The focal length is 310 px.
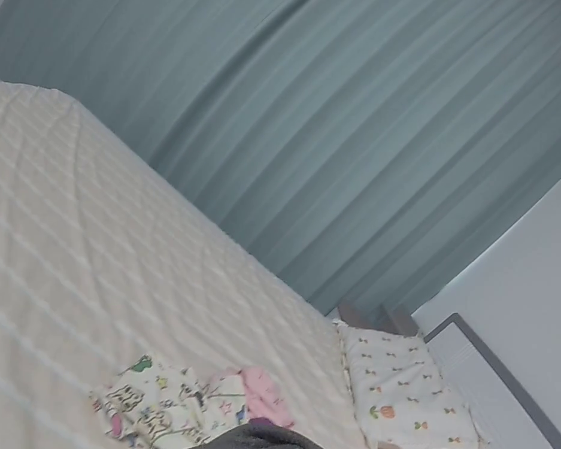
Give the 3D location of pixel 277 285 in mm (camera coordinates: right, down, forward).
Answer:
(-14, 246, 1262)

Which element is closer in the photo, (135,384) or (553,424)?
(135,384)

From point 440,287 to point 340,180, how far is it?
830 mm

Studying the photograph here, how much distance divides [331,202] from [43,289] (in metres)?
1.322

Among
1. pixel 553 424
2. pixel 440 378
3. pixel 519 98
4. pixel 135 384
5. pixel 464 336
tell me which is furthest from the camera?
pixel 519 98

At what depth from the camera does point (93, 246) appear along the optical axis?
25.30 inches

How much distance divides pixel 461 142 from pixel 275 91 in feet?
3.138

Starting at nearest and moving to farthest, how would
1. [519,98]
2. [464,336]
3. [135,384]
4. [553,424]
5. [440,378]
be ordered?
[135,384] < [553,424] < [440,378] < [464,336] < [519,98]

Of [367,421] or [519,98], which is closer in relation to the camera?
[367,421]

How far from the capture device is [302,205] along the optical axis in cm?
159.7

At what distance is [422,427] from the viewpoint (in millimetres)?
721

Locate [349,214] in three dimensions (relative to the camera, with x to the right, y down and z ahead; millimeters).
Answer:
(348, -57, 1586)

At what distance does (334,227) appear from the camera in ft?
5.261

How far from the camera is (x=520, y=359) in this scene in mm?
831

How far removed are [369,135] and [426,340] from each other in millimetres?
1035

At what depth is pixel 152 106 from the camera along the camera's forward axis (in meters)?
1.573

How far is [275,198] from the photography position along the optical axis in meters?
1.605

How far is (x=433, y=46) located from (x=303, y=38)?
0.630 metres

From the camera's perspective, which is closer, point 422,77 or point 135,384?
point 135,384

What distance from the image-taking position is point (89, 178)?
861 mm

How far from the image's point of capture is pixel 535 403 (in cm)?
64.9

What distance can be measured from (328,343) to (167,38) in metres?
1.670

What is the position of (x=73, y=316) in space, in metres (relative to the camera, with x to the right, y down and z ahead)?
(-0.352, 0.137, 0.460)
